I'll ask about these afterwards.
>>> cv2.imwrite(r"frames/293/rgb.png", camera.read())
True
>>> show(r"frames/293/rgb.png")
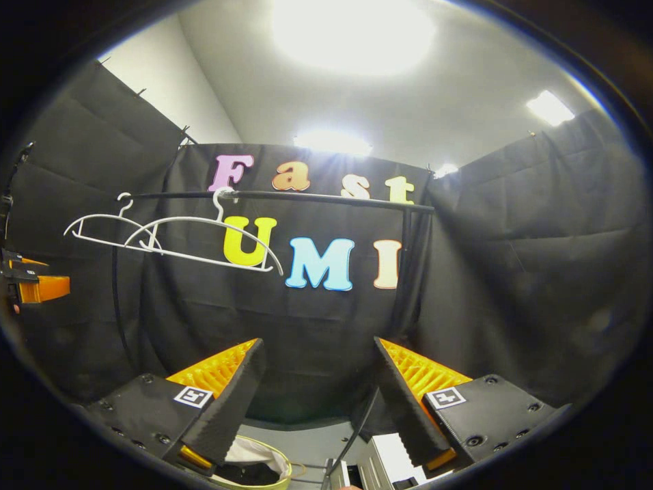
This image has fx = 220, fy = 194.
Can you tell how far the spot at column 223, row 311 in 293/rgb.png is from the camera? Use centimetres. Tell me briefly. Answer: Roughly 97.8 cm from the viewpoint.
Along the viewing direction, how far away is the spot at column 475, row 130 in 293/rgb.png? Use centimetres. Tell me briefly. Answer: 194.1 cm from the camera.
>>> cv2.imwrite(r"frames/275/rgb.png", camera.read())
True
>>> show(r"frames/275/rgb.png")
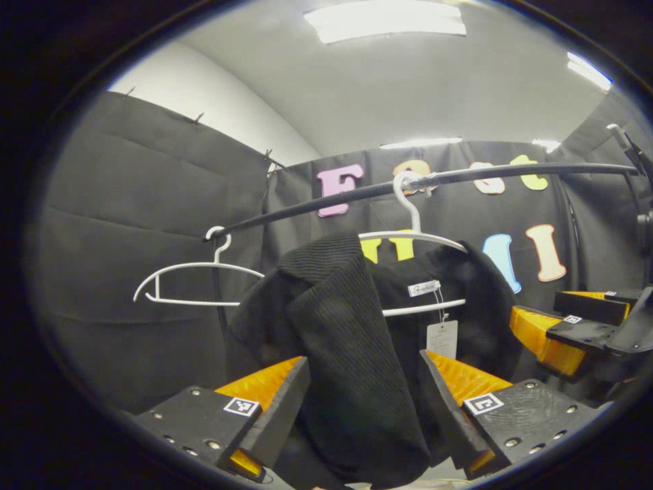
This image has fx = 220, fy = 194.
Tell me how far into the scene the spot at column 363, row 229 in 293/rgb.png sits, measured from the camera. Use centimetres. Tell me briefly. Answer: Looks like 116.1 cm.
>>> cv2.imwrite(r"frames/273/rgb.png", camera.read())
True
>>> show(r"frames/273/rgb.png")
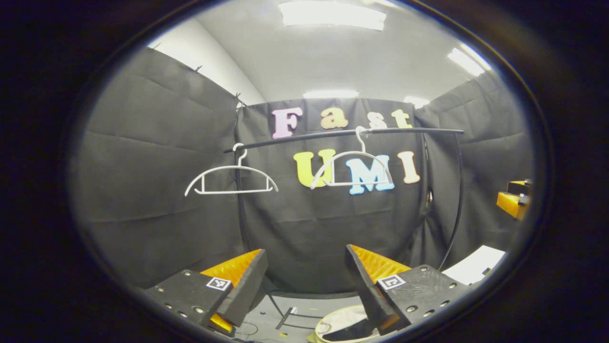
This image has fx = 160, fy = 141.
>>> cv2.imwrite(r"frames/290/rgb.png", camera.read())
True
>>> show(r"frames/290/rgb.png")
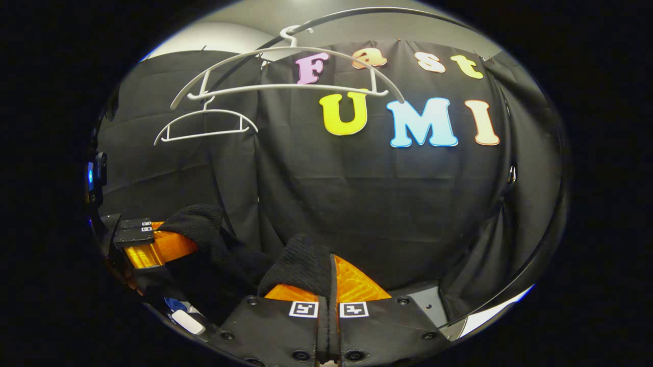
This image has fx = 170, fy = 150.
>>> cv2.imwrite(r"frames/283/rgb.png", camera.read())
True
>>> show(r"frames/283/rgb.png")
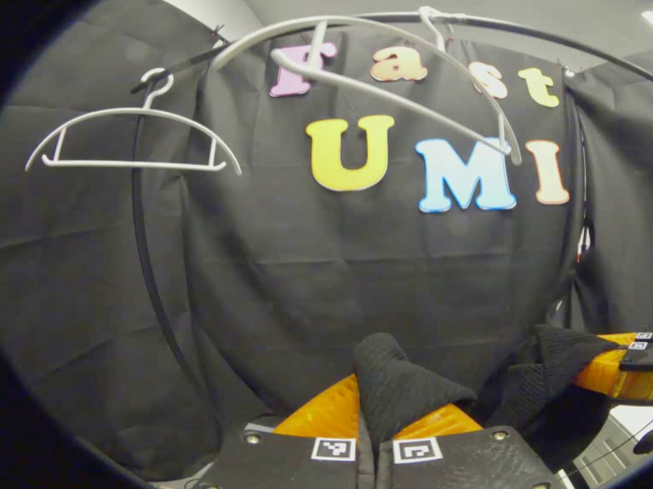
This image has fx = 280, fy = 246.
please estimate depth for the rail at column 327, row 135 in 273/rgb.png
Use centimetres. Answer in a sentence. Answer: I'd estimate 48.2 cm.
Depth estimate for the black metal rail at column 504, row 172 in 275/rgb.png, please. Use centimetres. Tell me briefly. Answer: About 21.1 cm from the camera.
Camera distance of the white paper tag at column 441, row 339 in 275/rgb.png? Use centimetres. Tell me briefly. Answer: Looks like 25.6 cm.
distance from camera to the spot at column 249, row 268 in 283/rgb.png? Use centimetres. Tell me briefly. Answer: Estimated at 95.3 cm.
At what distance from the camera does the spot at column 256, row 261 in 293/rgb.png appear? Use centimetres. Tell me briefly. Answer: Estimated at 108.9 cm.
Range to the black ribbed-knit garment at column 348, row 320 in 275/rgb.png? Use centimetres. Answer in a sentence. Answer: That's 16.4 cm.
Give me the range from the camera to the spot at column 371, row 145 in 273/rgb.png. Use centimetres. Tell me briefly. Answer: Somewhere near 120.0 cm.
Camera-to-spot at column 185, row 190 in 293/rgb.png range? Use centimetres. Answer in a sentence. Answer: It's roughly 114.0 cm from the lens.
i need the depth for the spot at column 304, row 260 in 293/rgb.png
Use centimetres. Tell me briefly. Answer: 110.1 cm.
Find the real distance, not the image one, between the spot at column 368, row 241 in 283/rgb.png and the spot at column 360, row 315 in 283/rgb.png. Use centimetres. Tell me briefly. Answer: Approximately 29.0 cm.
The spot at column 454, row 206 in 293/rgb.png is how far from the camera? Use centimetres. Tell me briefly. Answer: 95.8 cm or so.
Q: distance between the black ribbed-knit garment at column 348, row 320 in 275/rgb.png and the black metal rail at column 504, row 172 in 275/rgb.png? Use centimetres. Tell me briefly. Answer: 29.6 cm
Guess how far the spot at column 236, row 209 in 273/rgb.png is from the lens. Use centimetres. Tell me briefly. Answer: 107.8 cm or so.
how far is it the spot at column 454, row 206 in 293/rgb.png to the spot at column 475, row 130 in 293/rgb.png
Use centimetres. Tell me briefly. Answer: About 218.2 cm.
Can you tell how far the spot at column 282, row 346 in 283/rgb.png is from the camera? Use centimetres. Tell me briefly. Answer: 92.6 cm, roughly.
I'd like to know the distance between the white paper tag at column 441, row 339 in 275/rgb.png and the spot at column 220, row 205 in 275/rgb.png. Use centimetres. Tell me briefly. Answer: Roughly 114.7 cm.
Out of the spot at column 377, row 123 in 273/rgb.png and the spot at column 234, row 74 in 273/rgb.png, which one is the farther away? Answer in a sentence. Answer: I'd go with the spot at column 234, row 74 in 273/rgb.png.
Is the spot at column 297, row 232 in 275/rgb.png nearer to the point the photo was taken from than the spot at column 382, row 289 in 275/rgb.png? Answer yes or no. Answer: no
